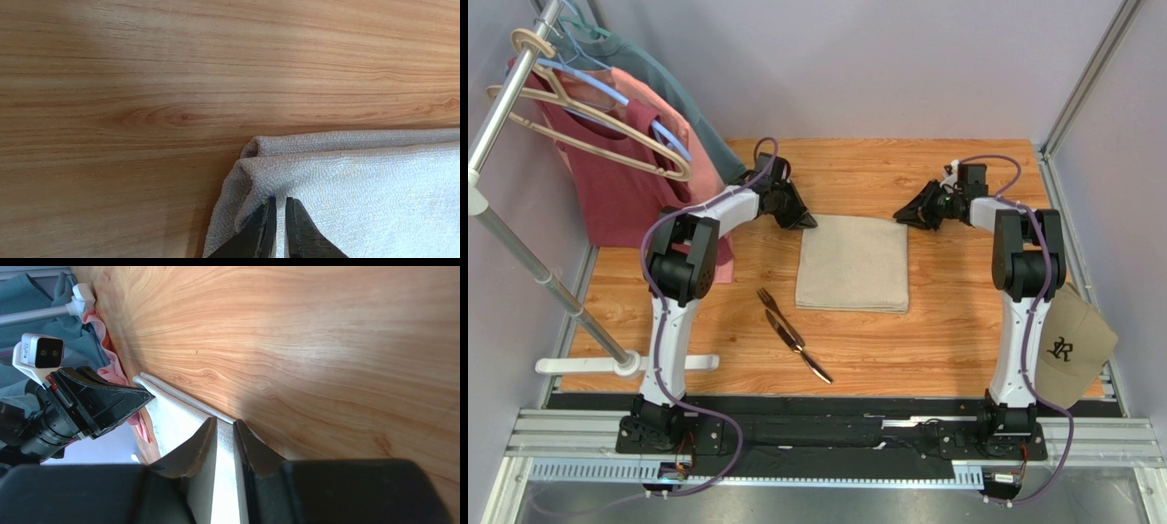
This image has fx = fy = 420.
fingertips to the napkin at 404,207 along approach axis (mm):
36
left or right the napkin at 404,207:
right
